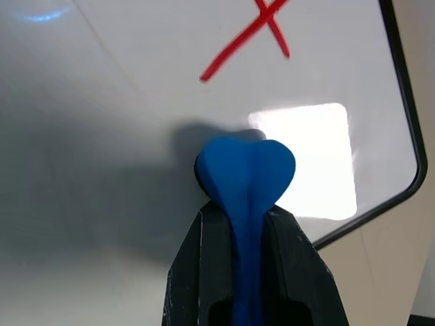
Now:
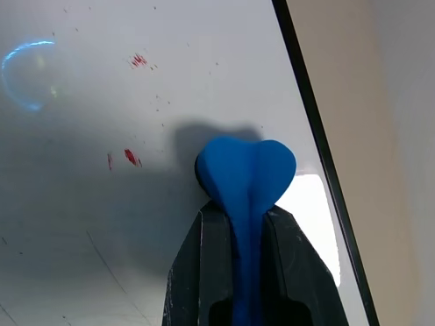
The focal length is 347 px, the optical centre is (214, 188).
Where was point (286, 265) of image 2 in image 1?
on the gripper
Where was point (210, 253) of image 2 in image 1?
on the gripper
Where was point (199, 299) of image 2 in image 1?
on the gripper
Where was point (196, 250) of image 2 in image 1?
on the gripper
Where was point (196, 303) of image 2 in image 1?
on the gripper
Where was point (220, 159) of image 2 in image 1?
moved
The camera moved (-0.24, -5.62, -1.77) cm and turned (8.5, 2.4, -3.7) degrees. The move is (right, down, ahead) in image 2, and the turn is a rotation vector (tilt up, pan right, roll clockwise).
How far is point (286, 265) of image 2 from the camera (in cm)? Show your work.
In image 1: it moves with the camera, so can't triangulate
Depth by eye ≈ 8.9 cm
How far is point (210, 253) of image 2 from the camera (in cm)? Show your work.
In image 1: it moves with the camera, so can't triangulate
Depth by eye ≈ 8.9 cm
